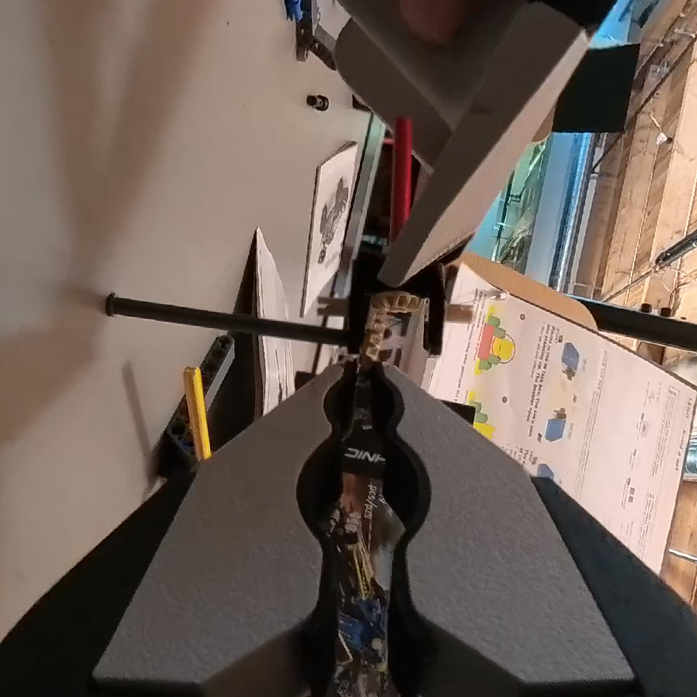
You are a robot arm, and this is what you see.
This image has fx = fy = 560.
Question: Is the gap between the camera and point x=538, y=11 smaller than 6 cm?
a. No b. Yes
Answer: a. No

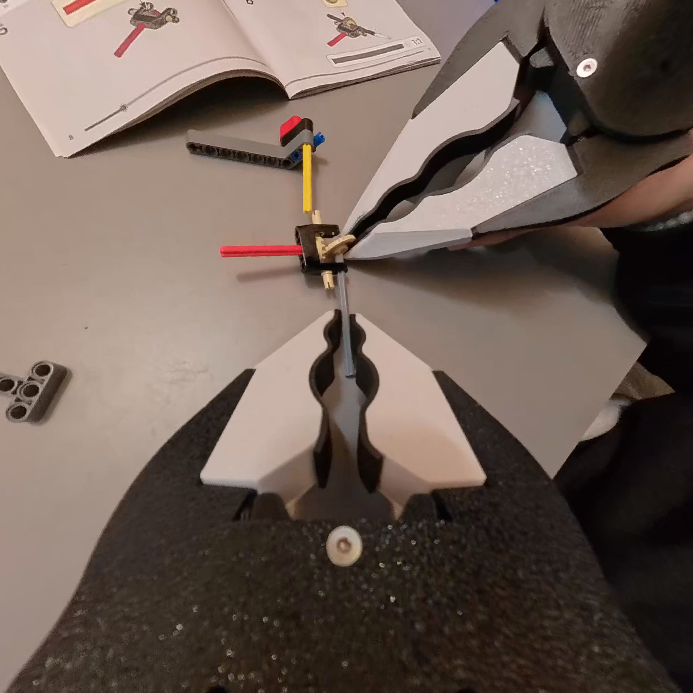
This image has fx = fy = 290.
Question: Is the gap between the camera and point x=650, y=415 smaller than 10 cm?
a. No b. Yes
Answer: a. No

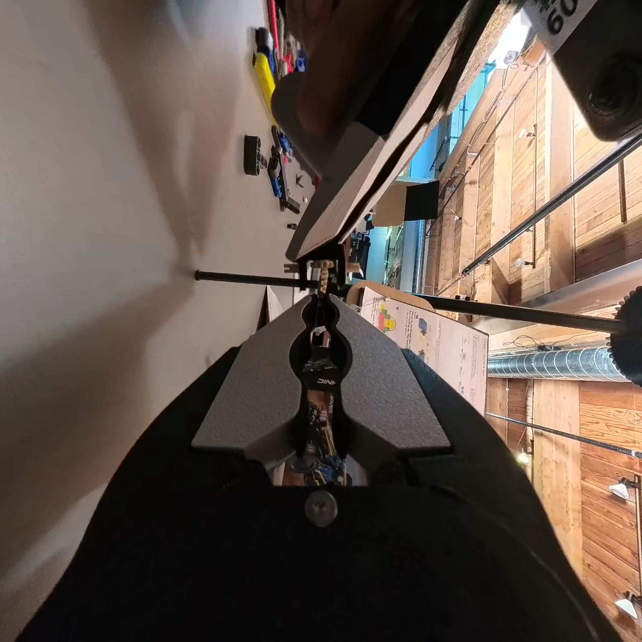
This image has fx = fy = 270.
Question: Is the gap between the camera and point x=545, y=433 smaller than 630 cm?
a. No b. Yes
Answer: b. Yes

